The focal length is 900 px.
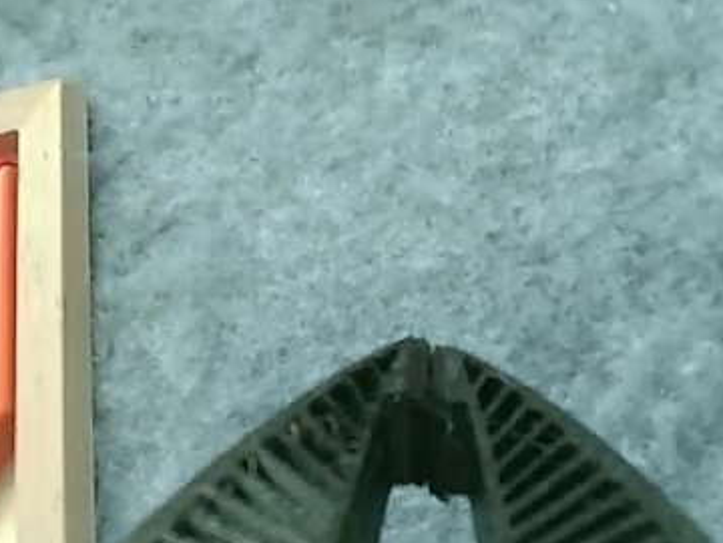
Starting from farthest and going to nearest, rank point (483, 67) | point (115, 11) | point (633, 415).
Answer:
1. point (115, 11)
2. point (483, 67)
3. point (633, 415)

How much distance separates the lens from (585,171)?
0.154 metres

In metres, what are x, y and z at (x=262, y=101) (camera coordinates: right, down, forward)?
(-0.020, -0.033, 0.180)

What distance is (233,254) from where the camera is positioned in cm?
17.3

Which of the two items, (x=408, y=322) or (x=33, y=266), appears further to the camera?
(x=33, y=266)

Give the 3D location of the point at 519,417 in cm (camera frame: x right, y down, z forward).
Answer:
(1.9, 1.7, 10.7)

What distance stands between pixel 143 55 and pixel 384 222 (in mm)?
67

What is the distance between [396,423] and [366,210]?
2.35 inches

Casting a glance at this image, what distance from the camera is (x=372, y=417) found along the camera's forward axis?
0.110 meters

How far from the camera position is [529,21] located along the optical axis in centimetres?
16.5

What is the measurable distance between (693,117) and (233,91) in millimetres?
90

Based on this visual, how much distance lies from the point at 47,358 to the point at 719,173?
0.122 metres

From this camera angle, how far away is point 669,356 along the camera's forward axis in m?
0.143

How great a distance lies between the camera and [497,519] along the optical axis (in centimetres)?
9.3

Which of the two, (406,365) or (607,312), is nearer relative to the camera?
(406,365)

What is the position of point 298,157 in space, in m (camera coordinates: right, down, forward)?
(-0.012, -0.022, 0.174)

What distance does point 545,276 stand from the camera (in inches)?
5.97

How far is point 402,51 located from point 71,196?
0.069 meters

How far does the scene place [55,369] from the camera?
0.560 feet

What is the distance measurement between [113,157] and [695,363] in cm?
11.9

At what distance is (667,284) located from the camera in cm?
14.5

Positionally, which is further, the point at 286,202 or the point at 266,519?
the point at 286,202

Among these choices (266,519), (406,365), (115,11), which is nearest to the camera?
(266,519)
